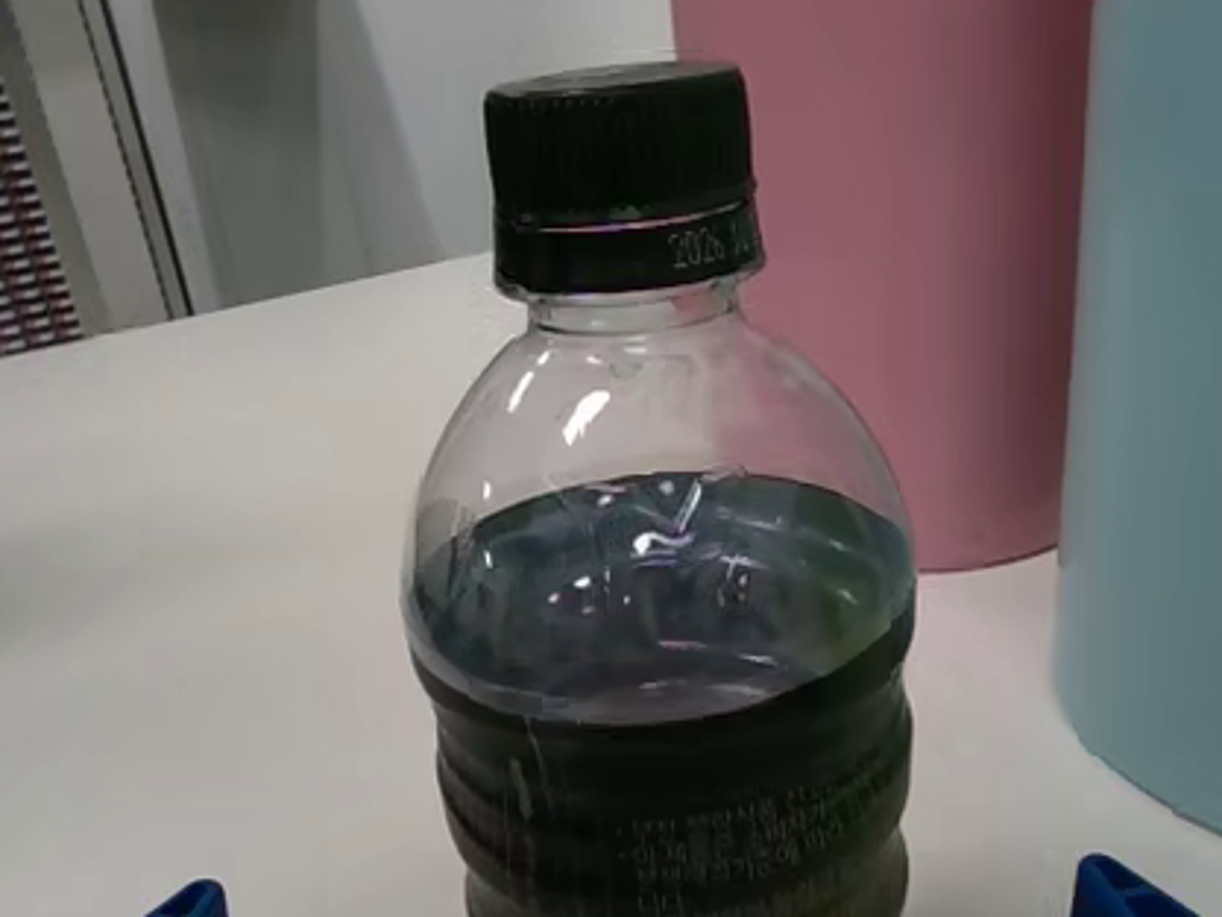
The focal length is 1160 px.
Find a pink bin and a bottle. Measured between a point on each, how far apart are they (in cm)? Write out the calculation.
Pink bin: pixel (906, 36), depth ≈ 30.9 cm
Bottle: pixel (657, 622), depth ≈ 12.9 cm
Gap across the image ≈ 16.6 cm
Depth gap = 30.9 − 12.9 = 18.0 cm
Distance = √(gap across the image² + depth gap²) = √(16.6² + 18.0²) = 24.5 cm
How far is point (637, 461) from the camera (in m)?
0.133
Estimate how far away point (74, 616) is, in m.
0.418
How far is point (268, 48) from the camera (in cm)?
167.7
